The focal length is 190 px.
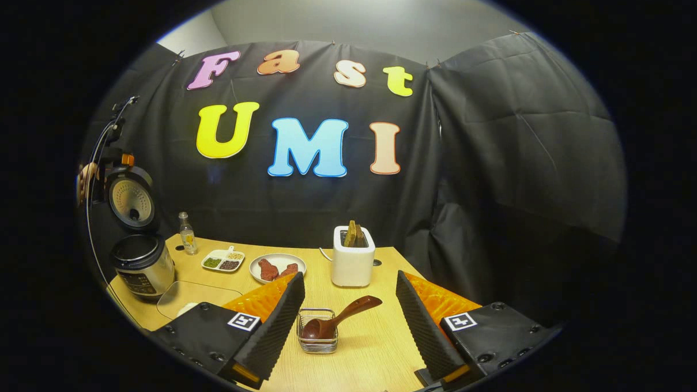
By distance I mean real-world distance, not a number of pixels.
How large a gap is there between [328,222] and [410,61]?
4.381 ft

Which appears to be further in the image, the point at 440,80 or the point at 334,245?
the point at 440,80

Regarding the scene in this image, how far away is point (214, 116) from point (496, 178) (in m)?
1.31

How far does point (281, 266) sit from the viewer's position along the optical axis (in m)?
0.58

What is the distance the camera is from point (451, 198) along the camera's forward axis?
0.85 metres

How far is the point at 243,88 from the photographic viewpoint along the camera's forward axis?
66.8 cm

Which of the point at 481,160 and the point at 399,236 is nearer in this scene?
the point at 481,160

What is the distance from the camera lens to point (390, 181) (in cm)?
90.2

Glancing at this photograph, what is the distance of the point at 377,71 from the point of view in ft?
2.82

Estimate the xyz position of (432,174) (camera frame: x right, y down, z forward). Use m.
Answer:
(0.440, -0.126, 0.897)

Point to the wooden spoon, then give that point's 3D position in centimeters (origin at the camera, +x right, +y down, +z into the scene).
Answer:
(339, 320), at (-1.6, 23.6, 24.5)

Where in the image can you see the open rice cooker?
(142, 264)

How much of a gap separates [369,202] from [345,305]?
0.57 meters

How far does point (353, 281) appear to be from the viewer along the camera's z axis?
50.8 centimetres

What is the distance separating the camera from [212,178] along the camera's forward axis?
2.314 ft

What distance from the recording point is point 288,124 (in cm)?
77.5

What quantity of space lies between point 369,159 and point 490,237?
69.6 centimetres

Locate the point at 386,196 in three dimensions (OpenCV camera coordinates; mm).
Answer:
(188, 2, 907)

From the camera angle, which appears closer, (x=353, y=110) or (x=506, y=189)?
(x=506, y=189)
